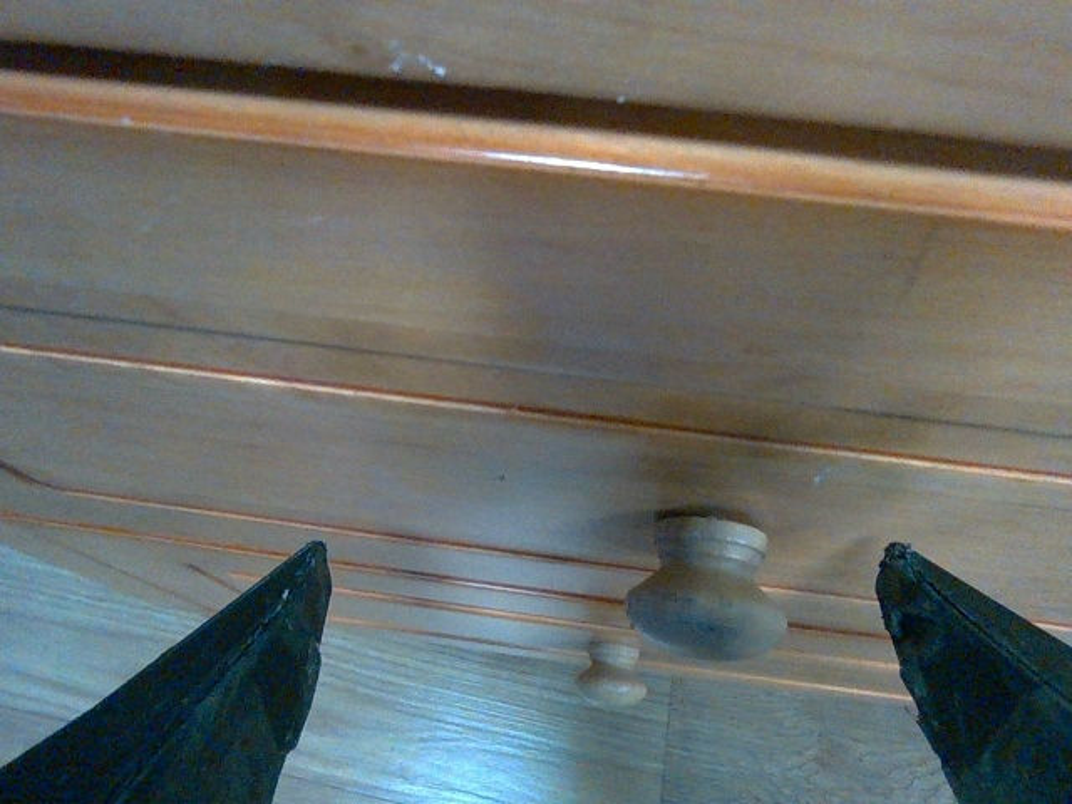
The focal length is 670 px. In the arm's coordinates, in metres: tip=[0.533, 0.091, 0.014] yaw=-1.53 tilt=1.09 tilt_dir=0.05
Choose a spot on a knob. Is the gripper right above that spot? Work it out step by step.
Knob: pixel (707, 587)
Spot straight below the gripper: (559, 761)
Gap right in the image ≈ 0.017 m
Gap up in the image ≈ -0.004 m
Image right, in the arm's axes = (cos(yaw), sin(yaw)) = (cos(-1.53), sin(-1.53)) = (0.041, -0.999)
Image up, in the arm's axes = (-sin(yaw), cos(yaw)) = (0.999, 0.041)
Move = gap right × image right + gap up × image up = 0.017 × (0.041, -0.999) + (-0.004) × (0.999, 0.041) = (-0.003, -0.017) m
Goal = tip + move = (0.533, 0.091) + (-0.003, -0.017) = (0.530, 0.074) m
Distance to move = √((-0.003)² + (-0.017)²) = 0.017 m
Lined up (within 0.02 m)? 0.017 < 0.02, so yes
